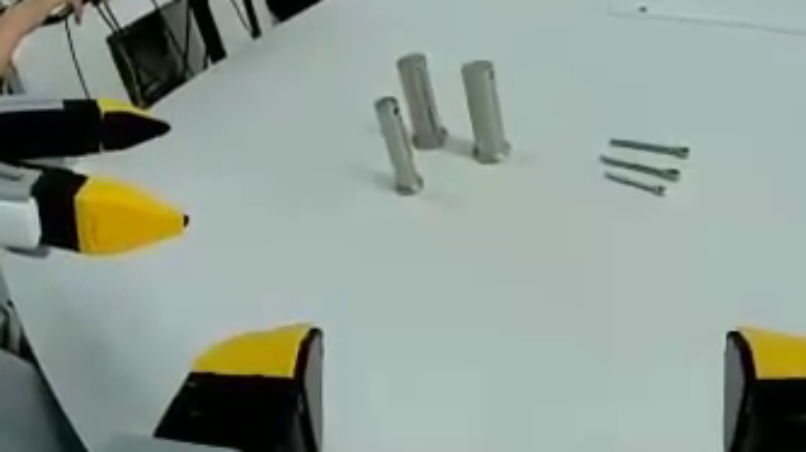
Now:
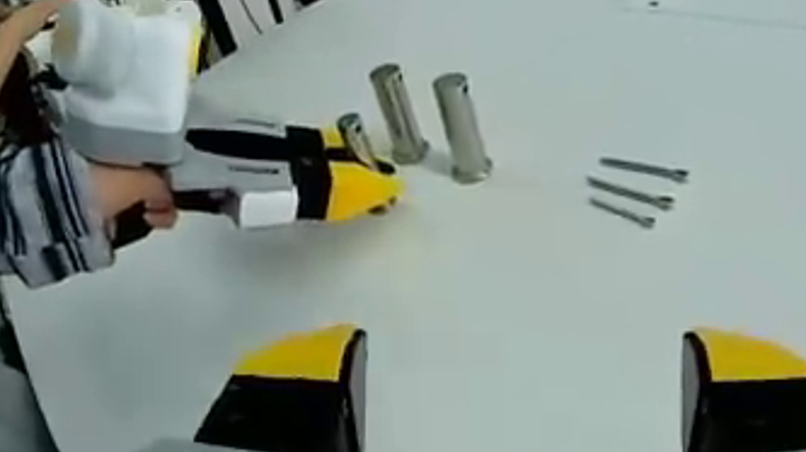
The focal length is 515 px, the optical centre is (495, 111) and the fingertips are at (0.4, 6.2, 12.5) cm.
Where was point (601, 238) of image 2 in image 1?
[616, 213]
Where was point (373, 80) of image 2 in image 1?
[400, 69]
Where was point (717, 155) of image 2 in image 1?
[714, 142]
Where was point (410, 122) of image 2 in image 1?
[431, 108]
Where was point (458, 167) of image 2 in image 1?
[479, 149]
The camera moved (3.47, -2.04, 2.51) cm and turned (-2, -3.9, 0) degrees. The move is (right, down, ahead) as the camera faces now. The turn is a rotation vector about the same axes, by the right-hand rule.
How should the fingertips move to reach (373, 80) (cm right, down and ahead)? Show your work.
Match in image 1: (400, 69)
Lens distortion: small
Corrected for the turn = (400, 69) rotated by (2, 3.9, 0) degrees = (436, 51)
Parallax in x = 436 - 373 = 63 px
Pixels from centre = 436 - 495 = -59 px
Depth = (focal length * move right - pixels from centre * move ahead) / parallax = (515 * 3.47 - (-59) * 2.51) / 63 = (1787.05 - (-148.09)) / 63 = 1935.14 / 63 = 30.7 cm
Right of the camera = (x - centre x) * depth / focal length = (373 - 495) * 30.7 / 515 = -7.3 cm
Down from the camera = (y - centre y) * depth / focal length = (80 - 111) * 30.7 / 515 = -1.8 cm
Offset = (right, down, depth) - fingertips = (-7.3, -1.8, 30.7) - (0.4, 6.2, 12.5) = (-7.7, -8.0, 18.2) cm
Would closing now pinch that exact spot? no
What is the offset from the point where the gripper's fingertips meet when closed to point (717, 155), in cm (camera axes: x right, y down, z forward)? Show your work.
Match in image 1: (714, 142)
Lens distortion: small
Corrected for the turn = (714, 142) rotated by (2, 3.9, 0) degrees = (756, 125)
Parallax in x = 756 - 717 = 39 px
Pixels from centre = 756 - 495 = 261 px
Depth = (focal length * move right - pixels from centre * move ahead) / parallax = (515 * 3.47 - 261 * 2.51) / 39 = (1787.05 - 655.11) / 39 = 1131.94 / 39 = 29.0 cm
Right of the camera ≈ 13.4 cm
Down from the camera ≈ 2.7 cm
Offset = (right, down, depth) - fingertips = (13.4, 2.7, 29.0) - (0.4, 6.2, 12.5) = (13.0, -3.5, 16.5) cm
Would closing now pinch that exact spot? no
